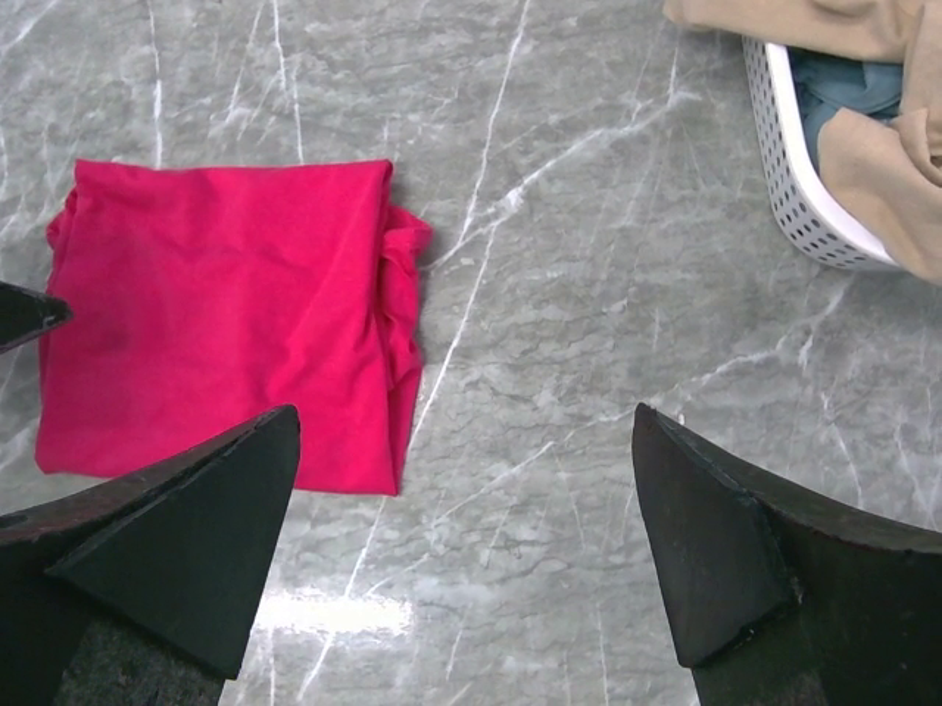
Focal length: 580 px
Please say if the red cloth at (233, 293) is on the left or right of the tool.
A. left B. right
A
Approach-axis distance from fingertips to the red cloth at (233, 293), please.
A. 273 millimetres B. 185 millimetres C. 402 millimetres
B
